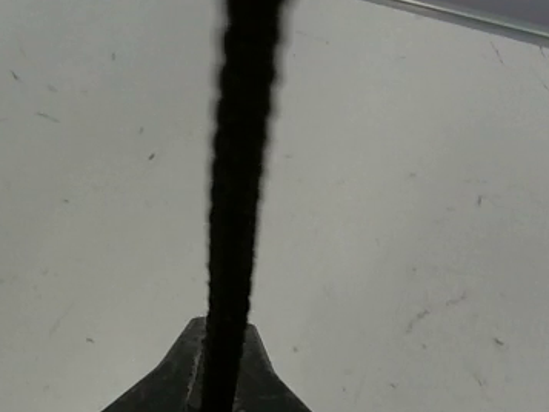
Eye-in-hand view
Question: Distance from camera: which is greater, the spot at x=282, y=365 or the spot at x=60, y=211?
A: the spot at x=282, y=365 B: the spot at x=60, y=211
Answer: B

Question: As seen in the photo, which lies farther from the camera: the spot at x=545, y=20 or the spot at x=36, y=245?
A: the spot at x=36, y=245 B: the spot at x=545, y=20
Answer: B

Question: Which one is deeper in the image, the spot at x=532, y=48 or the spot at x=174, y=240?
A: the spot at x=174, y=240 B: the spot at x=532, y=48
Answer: B

